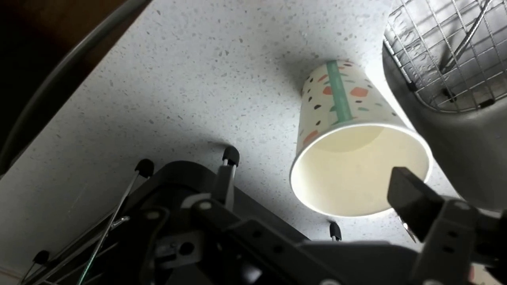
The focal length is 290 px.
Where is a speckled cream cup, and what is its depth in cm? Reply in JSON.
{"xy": [356, 139], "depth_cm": 24.3}
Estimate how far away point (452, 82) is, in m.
0.498
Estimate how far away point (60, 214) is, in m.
0.442
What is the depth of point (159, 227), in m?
0.100
